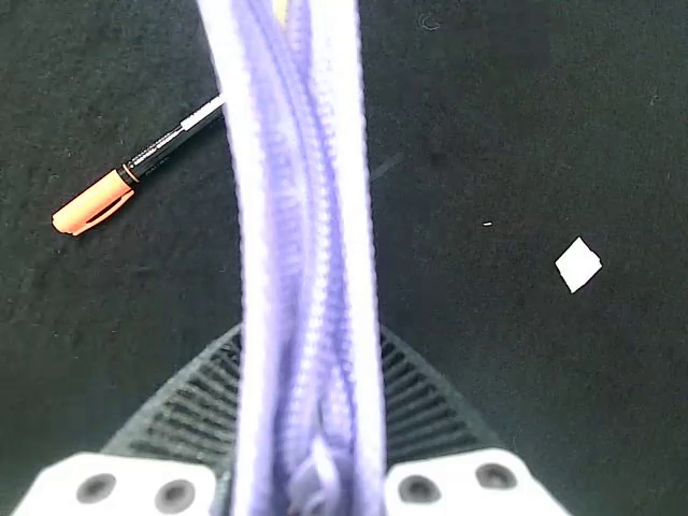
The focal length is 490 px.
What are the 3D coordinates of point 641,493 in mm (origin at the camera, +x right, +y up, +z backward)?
(168, -133, -269)

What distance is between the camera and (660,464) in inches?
10.62

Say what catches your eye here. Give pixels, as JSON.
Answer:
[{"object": "pouch", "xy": [301, 162]}]

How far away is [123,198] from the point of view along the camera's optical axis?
0.245m

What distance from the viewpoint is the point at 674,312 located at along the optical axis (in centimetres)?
27.0

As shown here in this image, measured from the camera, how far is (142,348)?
0.814 ft

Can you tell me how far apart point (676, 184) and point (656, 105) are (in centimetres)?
4.5

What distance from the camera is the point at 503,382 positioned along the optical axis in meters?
0.263

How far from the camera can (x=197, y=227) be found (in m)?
0.249

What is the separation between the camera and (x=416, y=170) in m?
0.259

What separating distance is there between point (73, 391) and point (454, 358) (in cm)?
19.6

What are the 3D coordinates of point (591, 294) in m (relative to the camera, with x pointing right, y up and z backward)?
(0.138, -0.022, -0.266)

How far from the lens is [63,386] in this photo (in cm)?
24.6

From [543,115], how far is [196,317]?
0.696 feet
